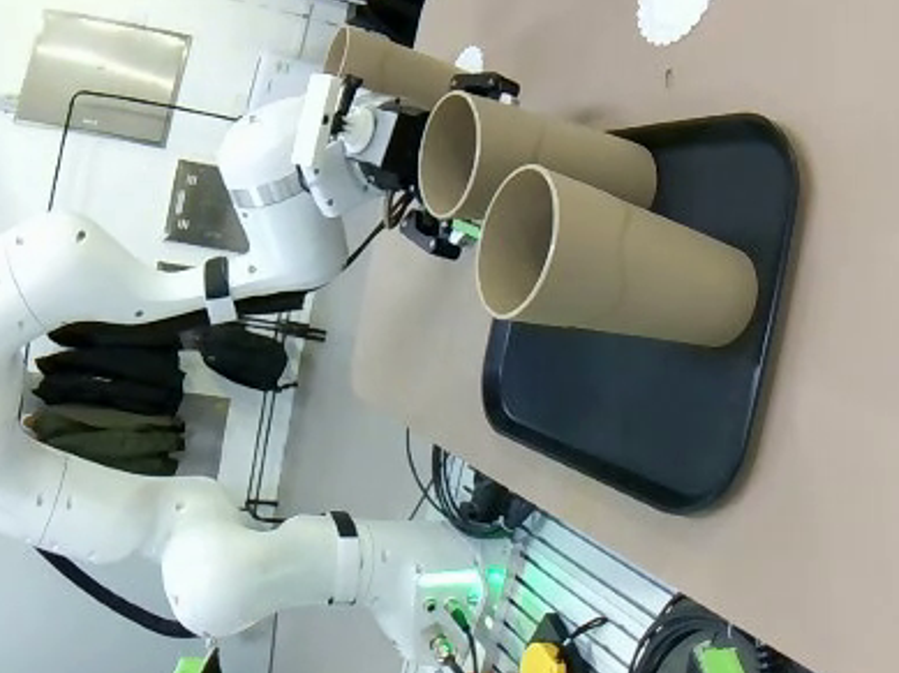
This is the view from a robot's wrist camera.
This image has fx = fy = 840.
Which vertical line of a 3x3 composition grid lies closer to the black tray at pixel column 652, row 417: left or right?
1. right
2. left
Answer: 1
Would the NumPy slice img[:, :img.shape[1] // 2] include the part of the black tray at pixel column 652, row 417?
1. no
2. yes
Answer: 1
